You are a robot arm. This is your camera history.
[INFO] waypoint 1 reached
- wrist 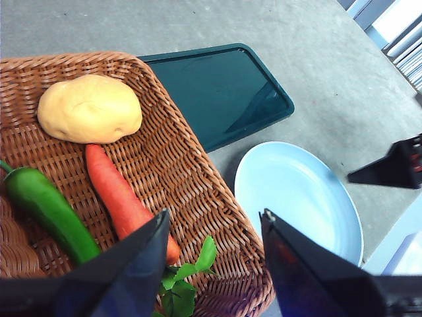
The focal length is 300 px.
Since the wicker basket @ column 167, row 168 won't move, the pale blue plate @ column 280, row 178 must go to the left in the image to meet it.
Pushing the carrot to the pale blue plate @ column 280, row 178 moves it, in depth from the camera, farther
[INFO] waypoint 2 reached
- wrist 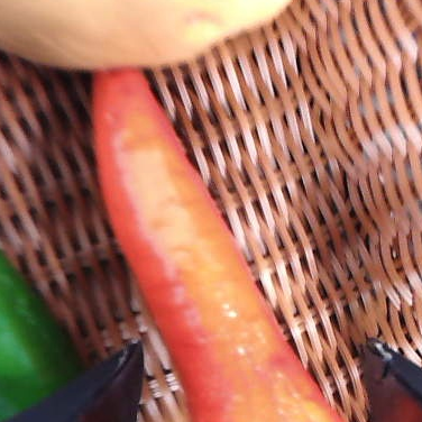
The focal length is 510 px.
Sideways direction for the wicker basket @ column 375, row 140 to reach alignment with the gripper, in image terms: left.
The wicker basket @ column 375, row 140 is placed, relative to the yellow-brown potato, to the right in this shot.
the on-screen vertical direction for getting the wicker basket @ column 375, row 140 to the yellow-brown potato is up
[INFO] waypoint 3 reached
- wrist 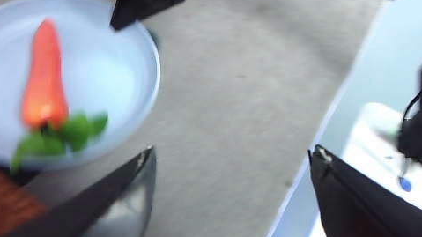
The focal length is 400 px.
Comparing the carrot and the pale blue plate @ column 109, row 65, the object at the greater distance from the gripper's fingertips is the pale blue plate.
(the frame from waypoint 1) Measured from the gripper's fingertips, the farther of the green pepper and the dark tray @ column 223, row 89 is the dark tray.
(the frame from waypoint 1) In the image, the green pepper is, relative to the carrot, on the left.
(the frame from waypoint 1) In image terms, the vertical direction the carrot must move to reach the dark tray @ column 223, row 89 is up.
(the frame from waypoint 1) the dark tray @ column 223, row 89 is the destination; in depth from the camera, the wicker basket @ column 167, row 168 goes farther
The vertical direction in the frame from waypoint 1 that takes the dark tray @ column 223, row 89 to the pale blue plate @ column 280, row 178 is down.
